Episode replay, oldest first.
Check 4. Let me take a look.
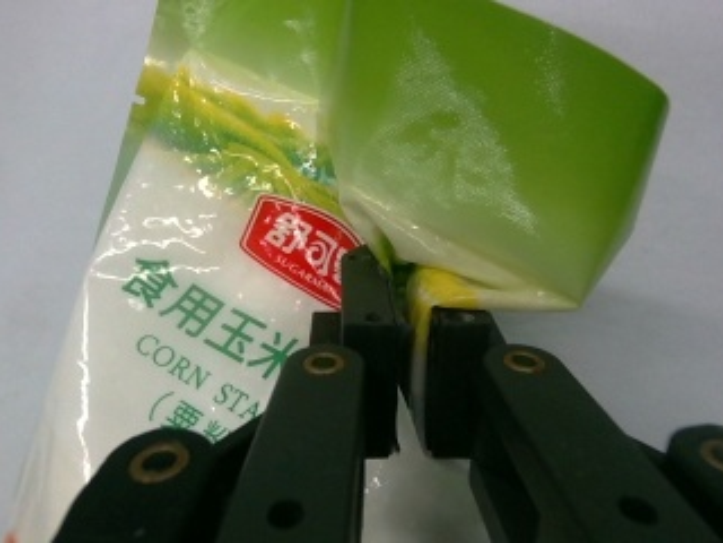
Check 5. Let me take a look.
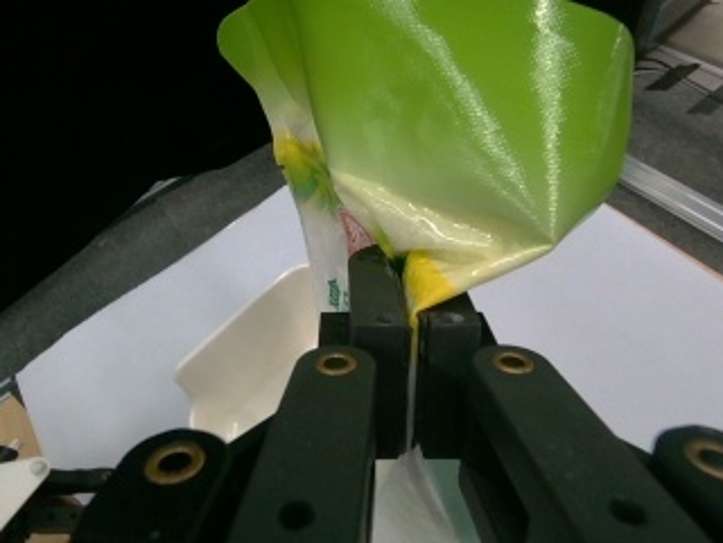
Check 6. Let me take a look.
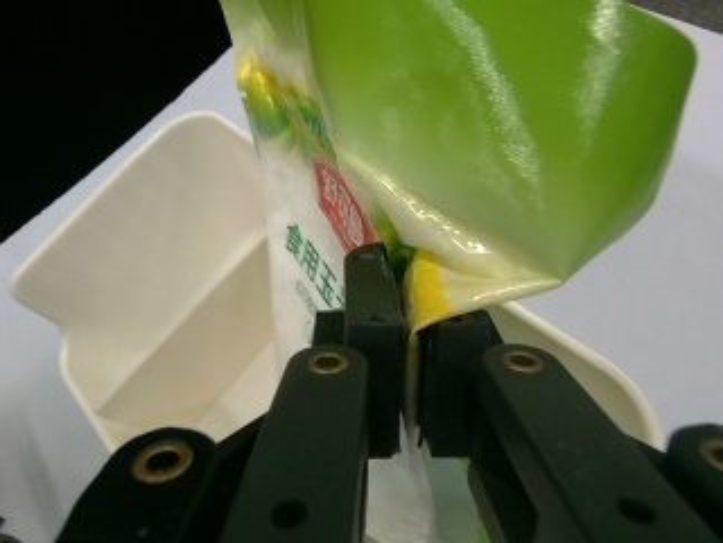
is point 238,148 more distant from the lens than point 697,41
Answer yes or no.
No.
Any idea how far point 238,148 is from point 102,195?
6.6 centimeters.
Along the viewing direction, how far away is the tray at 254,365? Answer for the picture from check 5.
36.4 centimeters.
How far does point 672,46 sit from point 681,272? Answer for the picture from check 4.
6.4 centimeters.
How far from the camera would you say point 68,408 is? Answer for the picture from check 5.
42.5 centimeters.
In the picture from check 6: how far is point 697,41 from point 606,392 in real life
25.3 centimeters.
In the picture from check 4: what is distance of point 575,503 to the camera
4.8 centimeters.
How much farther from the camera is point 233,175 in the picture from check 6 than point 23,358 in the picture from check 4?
7.7 centimeters.
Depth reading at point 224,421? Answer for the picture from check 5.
36.3 centimeters.
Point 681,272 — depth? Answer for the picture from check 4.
11.8 centimeters.
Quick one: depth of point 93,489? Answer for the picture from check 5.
26.9 centimeters.
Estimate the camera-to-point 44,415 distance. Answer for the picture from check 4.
16.0 centimeters.
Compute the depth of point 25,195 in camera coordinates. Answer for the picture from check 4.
19.9 centimeters.
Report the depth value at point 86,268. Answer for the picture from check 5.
140.0 centimeters.
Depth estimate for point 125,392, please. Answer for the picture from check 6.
21.5 centimeters.
